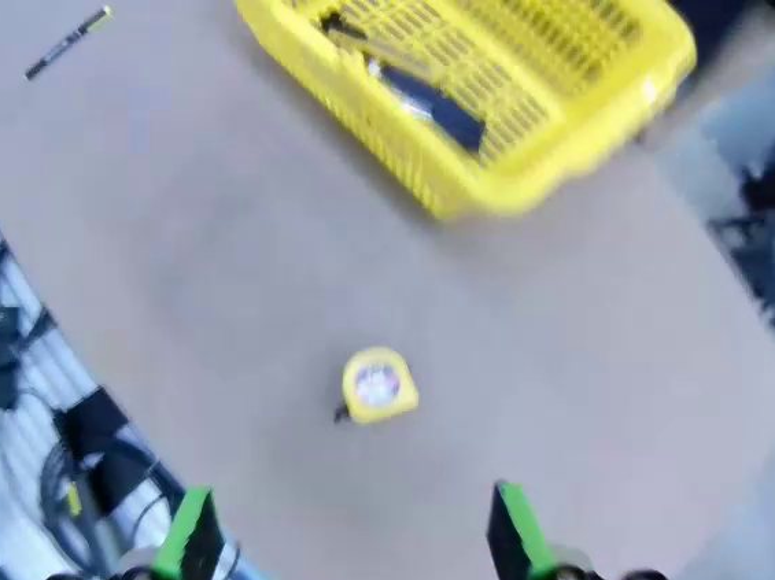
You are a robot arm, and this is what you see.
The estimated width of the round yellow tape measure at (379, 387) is 0.062 metres.
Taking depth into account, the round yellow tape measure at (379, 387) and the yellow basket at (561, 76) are 0.351 metres apart.
